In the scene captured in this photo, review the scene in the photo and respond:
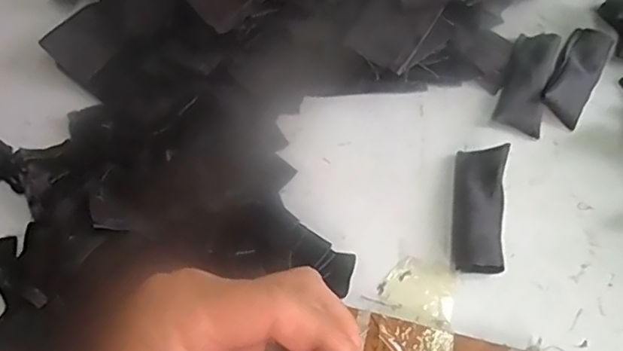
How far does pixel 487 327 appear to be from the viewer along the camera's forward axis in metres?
0.430

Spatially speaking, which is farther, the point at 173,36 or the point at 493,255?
the point at 173,36

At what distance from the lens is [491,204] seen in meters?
0.457

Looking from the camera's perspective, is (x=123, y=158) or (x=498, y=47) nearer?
(x=123, y=158)

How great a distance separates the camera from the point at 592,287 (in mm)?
446

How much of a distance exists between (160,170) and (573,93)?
358 millimetres

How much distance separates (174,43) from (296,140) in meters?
0.132

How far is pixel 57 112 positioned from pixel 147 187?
13.6 cm

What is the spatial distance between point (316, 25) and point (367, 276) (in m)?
0.215

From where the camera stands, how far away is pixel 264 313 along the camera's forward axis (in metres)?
0.180

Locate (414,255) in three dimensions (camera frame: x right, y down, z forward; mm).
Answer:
(81, 63, 456)

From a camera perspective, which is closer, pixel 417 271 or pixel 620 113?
pixel 417 271

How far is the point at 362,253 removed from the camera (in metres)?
0.455

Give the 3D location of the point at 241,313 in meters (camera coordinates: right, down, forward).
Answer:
(-0.022, 0.043, 0.179)

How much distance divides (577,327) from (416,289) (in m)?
0.121

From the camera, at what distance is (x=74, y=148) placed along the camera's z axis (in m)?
0.486

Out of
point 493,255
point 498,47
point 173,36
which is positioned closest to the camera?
point 493,255

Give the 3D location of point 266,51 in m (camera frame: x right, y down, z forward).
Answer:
(-0.038, -0.106, 0.494)

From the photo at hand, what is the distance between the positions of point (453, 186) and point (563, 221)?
9.2 centimetres

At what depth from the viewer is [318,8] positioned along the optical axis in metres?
0.490

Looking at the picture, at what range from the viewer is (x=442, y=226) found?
1.534ft

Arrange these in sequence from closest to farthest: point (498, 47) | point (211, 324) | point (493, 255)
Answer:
point (211, 324)
point (493, 255)
point (498, 47)

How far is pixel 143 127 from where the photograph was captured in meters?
0.476
